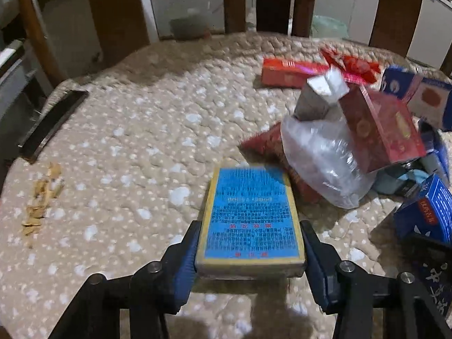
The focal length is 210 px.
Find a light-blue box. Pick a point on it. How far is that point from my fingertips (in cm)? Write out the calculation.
Where the fingertips would meet: at (250, 226), depth ≈ 13.1 cm
Light-blue box: at (250, 214), depth ≈ 11.8 cm
Ahead = object depth − fingertip depth = 11.8 − 13.1 = -1.3 cm
Right of the fingertips ≈ 0.0 cm
Down from the fingertips ≈ -1.0 cm
Straight-line distance = √(ahead² + right² + down²) = √((-1.3)² + 0.0² + (-1.0)²) = 1.6 cm
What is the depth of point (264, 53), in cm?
28.8
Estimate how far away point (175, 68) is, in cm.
28.4
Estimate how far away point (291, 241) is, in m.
0.101
